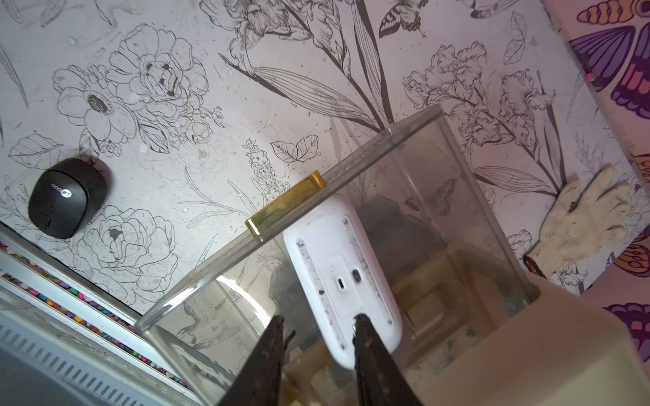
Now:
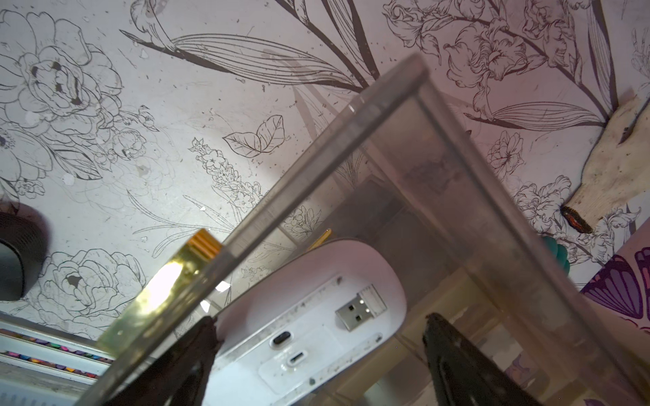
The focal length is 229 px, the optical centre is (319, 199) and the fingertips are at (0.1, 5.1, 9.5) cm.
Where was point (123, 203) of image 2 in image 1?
[178, 176]
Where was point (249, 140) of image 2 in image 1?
[289, 149]
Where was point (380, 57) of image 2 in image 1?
[396, 110]
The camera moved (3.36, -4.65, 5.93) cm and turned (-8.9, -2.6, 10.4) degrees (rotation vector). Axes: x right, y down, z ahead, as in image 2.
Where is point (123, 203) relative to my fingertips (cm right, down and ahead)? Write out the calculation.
Same point in image 1: (178, 176)
Lens distortion: small
Corrected for the turn = (178, 176) rotated by (8.9, 2.6, -10.4) degrees = (184, 166)
Parallax in x = 184 - 123 = 61 px
Pixels from centre = 184 - 319 = -135 px
Depth = (focal length × move right - pixels from centre × move ahead) / parallax = (229 × 3.36 - (-135) × 5.93) / 61 = (769.44 - (-800.55)) / 61 = 1569.99 / 61 = 25.7 cm
Right of the camera = (x - centre x) × depth / focal length = (123 - 319) × 25.7 / 229 = -22.0 cm
Down from the camera = (y - centre y) × depth / focal length = (203 - 199) × 25.7 / 229 = 0.4 cm
Offset = (right, down, depth) - fingertips = (-22.0, 0.4, 25.7) - (0.1, 5.1, 9.5) = (-22.1, -4.7, 16.2) cm
Would the fingertips close on that exact spot? no
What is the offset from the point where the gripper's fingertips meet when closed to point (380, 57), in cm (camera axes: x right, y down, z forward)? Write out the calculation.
Same point in image 1: (396, 110)
Lens distortion: small, but non-square pixels can throw off triangulation
Estimated depth ≈ 24.2 cm
Right of the camera ≈ 6.5 cm
Down from the camera ≈ -14.1 cm
Offset = (right, down, depth) - fingertips = (6.5, -14.1, 24.2) - (0.1, 5.1, 9.5) = (6.4, -19.2, 14.7) cm
Would the fingertips close on that exact spot? no
